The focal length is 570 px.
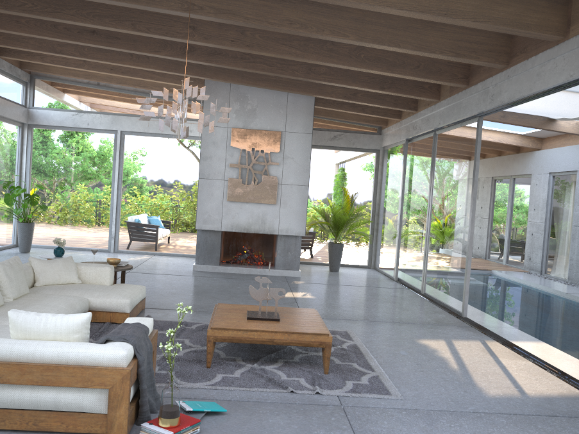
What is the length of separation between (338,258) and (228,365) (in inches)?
280

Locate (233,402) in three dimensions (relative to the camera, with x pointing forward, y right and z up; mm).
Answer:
(4011, -395, -1311)

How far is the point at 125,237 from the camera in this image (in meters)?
12.5

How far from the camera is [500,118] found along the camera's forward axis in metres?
11.6

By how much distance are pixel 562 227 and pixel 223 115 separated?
35.3ft

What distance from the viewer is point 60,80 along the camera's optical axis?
12.2 m

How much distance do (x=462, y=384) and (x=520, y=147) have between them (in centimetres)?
1220

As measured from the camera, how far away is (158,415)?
368 centimetres

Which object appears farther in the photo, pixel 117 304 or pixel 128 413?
pixel 117 304

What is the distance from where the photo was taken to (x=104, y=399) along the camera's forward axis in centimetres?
329

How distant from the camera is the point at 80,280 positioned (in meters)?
6.55

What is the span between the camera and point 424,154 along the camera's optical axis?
10058 mm

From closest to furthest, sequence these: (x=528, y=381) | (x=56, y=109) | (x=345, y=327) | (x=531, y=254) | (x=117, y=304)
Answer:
1. (x=528, y=381)
2. (x=117, y=304)
3. (x=345, y=327)
4. (x=56, y=109)
5. (x=531, y=254)

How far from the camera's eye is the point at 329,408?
159 inches

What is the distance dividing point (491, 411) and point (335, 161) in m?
8.97

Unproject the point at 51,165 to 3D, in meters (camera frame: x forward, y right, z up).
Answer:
(12.33, -5.20, 1.14)

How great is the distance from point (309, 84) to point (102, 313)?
18.6 ft

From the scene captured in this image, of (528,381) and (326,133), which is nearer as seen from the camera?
(528,381)

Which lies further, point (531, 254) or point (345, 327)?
point (531, 254)

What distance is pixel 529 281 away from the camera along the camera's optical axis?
12.4 meters

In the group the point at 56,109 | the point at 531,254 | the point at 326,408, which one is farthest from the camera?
the point at 531,254

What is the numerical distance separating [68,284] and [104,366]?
136 inches

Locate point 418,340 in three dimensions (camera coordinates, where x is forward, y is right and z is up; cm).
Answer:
(630, 142, -136)
